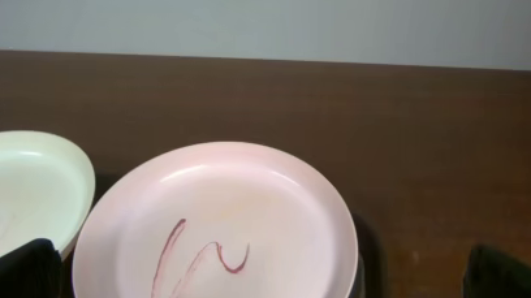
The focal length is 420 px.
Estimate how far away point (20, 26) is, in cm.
59.5
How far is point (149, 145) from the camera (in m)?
0.420
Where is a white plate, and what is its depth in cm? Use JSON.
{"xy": [217, 246], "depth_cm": 29.2}
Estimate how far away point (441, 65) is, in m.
0.563
